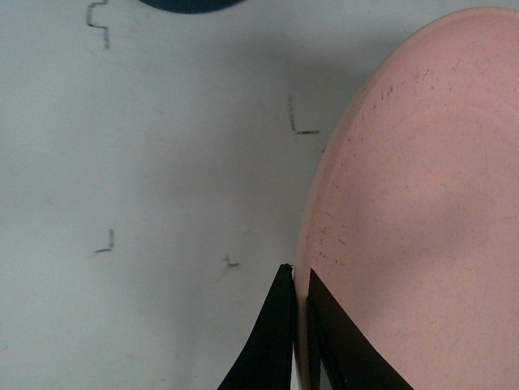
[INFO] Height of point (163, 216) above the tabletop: 0.000 metres
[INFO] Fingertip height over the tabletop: 0.126 metres
